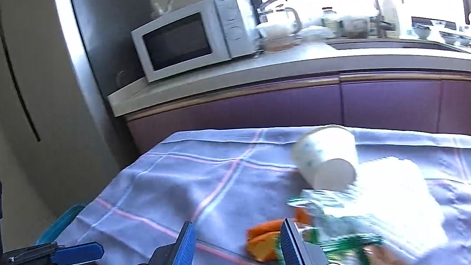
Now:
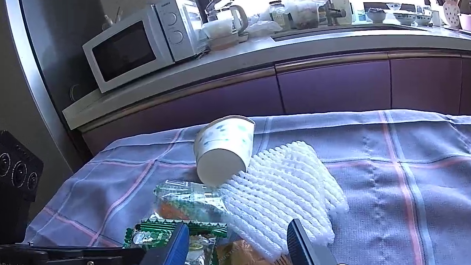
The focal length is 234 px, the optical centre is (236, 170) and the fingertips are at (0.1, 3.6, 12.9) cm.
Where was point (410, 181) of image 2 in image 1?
out of view
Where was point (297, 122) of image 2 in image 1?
[381, 137]
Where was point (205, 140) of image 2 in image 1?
[315, 147]
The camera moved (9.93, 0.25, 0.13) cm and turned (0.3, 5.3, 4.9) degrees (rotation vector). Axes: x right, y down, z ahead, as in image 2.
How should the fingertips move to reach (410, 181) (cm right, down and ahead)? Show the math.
Same point in image 1: out of view, so can't triangulate
Estimated depth ~ 17.7 cm
Right of the camera ~ 16.5 cm
Down from the camera ~ 1.1 cm
Offset = (right, down, depth) - fingertips = (16.5, 1.1, 17.7) - (0.1, 3.6, 12.9) = (16.4, -2.5, 4.8) cm
Would the fingertips close on that exact spot? no
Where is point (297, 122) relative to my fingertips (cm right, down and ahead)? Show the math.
Same point in image 1: (381, 137)
Lens distortion: too large to triangulate
Estimated depth ~ 31.5 cm
Right of the camera ~ 8.5 cm
Down from the camera ~ -6.7 cm
Offset = (right, down, depth) - fingertips = (8.5, -6.7, 31.5) - (0.1, 3.6, 12.9) = (8.4, -10.3, 18.6) cm
Would the fingertips close on that exact spot? no
